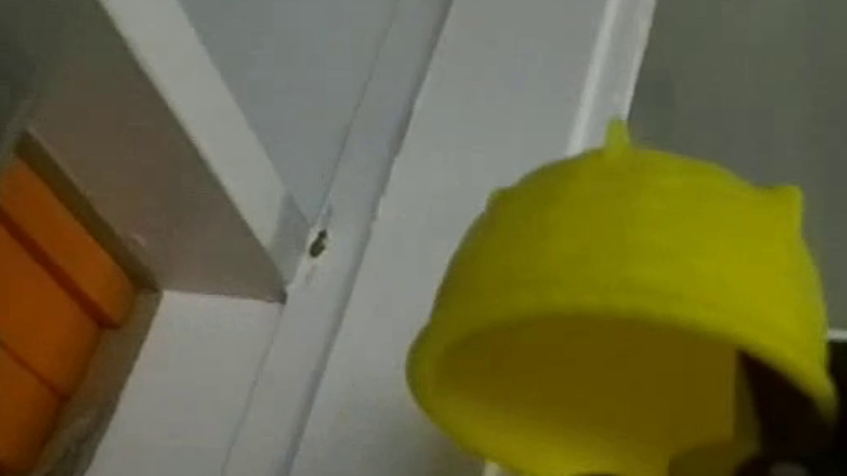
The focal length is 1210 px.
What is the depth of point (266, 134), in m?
0.39
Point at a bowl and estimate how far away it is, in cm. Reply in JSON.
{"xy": [623, 234], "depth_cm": 14.4}
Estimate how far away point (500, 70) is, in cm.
35.2
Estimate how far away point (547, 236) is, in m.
0.15
